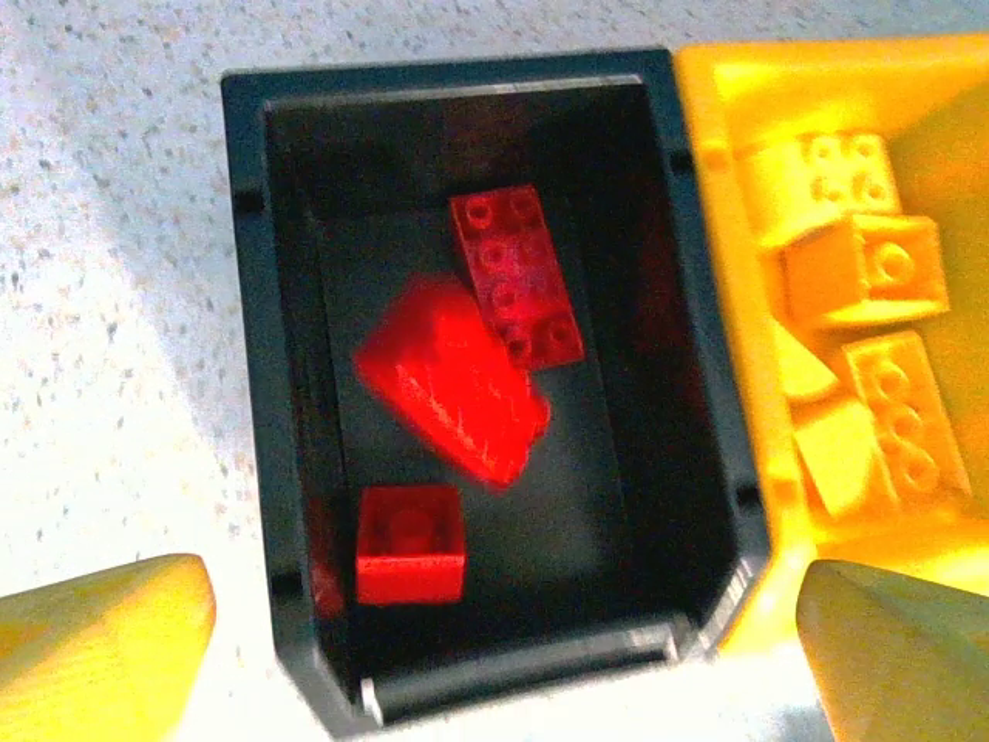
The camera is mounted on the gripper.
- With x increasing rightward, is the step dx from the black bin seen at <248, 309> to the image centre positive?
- Yes.
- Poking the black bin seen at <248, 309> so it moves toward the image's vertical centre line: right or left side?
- Left.
